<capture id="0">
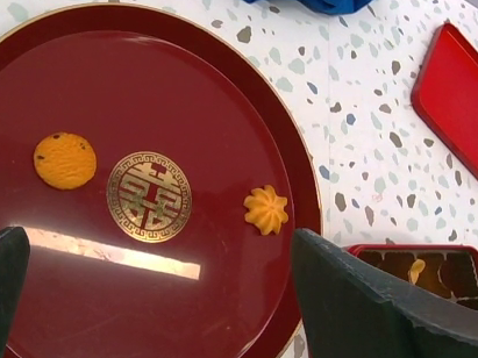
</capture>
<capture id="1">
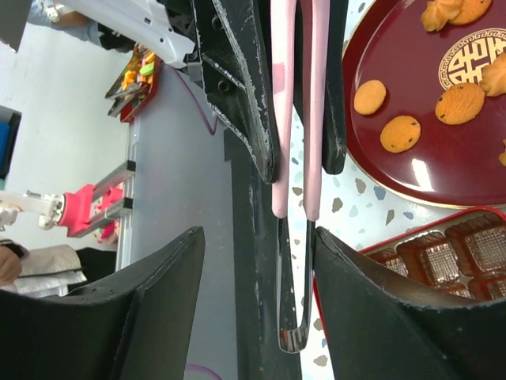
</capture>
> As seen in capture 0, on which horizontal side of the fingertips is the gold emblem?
Left.
